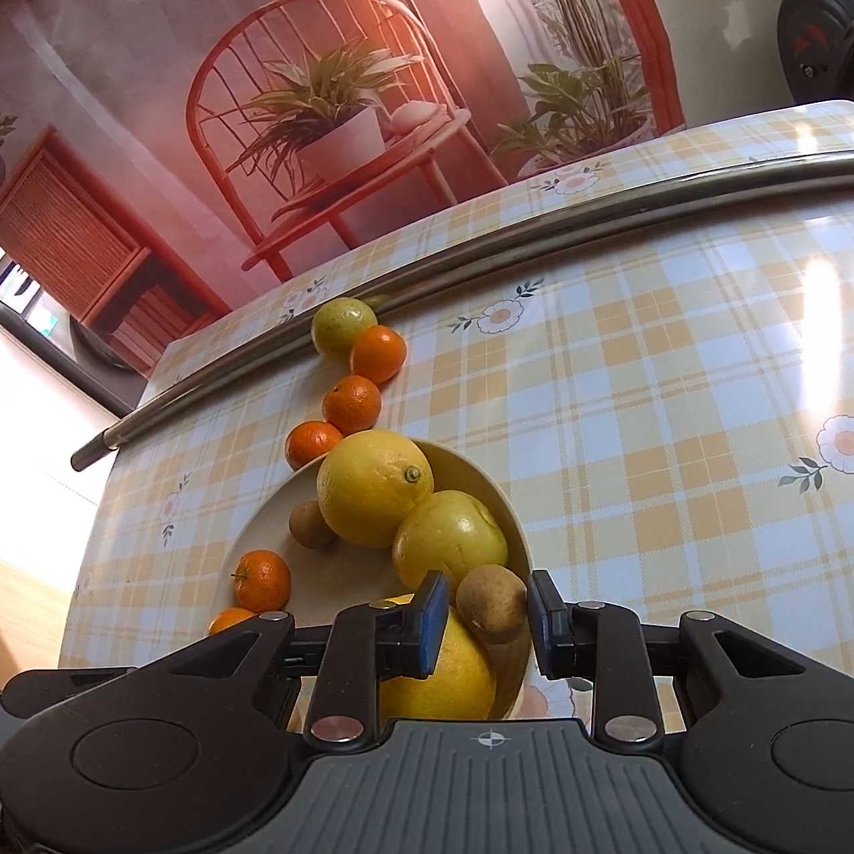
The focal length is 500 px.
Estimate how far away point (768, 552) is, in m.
0.172
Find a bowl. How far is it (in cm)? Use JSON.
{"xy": [339, 576], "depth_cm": 25.1}
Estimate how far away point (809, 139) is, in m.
0.282
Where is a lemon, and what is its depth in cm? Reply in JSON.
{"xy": [375, 477], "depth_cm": 20.6}
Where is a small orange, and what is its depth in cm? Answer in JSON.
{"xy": [379, 350], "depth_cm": 30.0}
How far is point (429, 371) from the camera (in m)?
0.310
